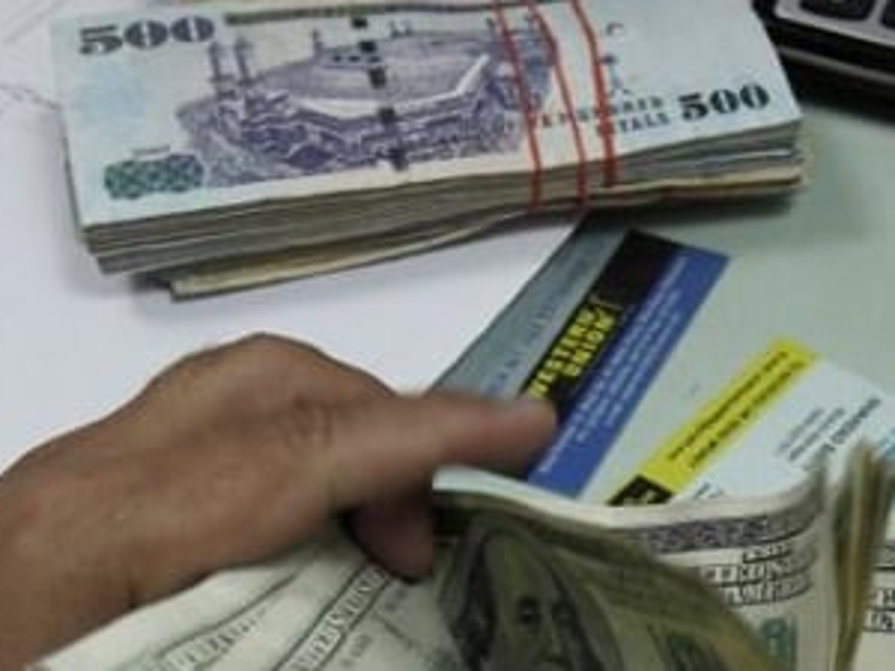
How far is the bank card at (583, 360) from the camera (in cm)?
57.5
